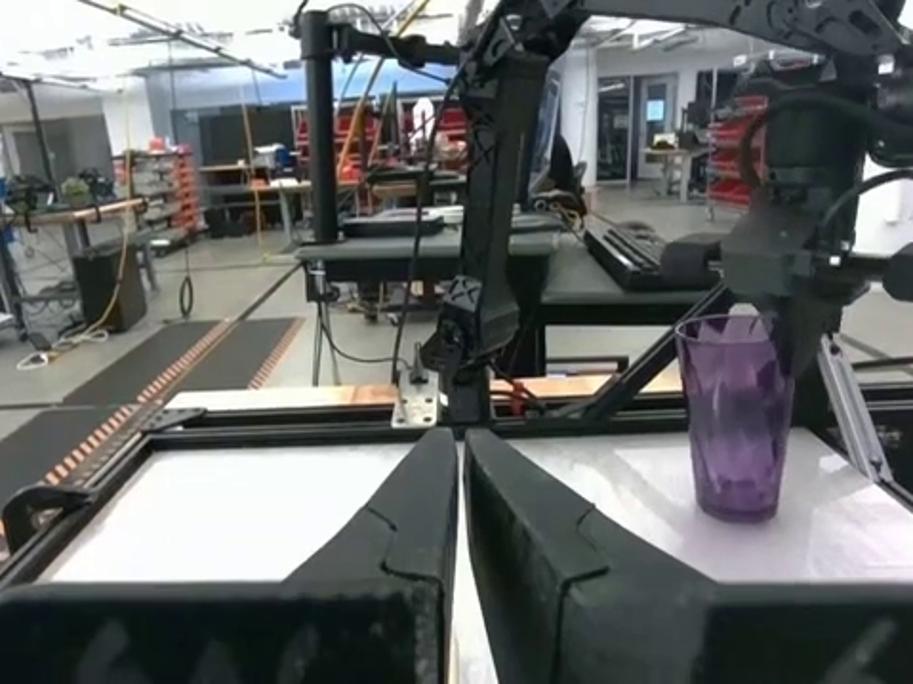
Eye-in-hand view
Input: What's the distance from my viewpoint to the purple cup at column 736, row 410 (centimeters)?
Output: 48.7
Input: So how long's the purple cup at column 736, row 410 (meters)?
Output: 0.176
